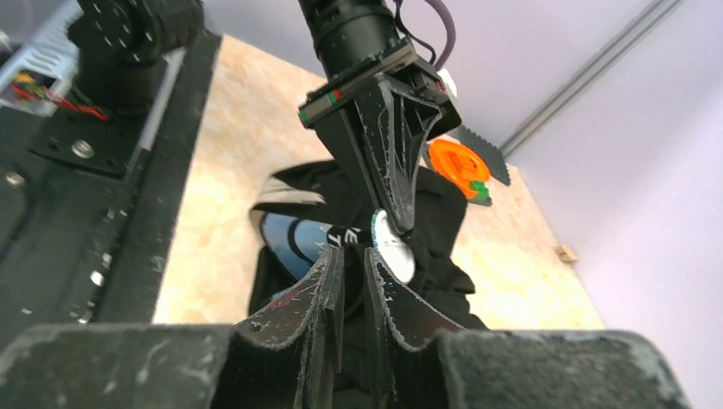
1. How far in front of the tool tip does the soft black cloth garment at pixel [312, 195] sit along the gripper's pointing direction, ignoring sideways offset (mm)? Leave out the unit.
203
